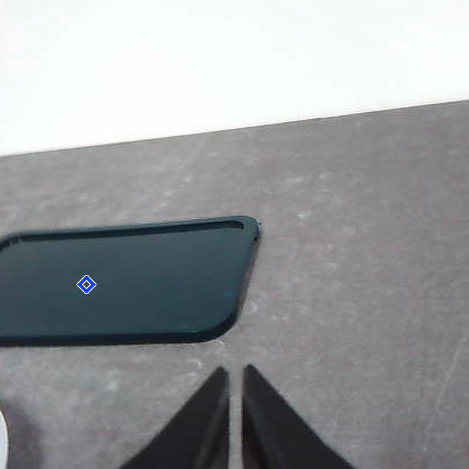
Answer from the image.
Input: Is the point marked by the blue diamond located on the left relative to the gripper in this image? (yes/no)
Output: yes
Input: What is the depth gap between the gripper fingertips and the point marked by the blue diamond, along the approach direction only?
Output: Along the tool axis, the point marked by the blue diamond sits beyond the tool tip by 28.1cm.
